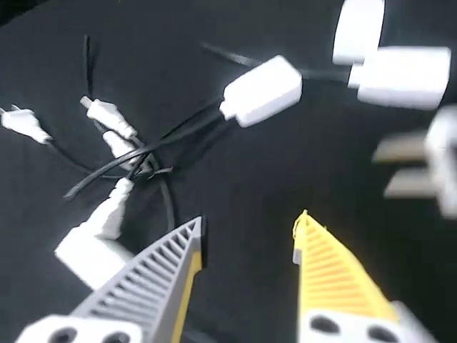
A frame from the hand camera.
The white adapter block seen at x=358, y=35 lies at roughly 9.0 inches from the camera.
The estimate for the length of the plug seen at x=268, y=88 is 2.4 inches.
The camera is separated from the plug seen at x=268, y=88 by 8.8 inches.
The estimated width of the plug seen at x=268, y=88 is 1.4 inches.
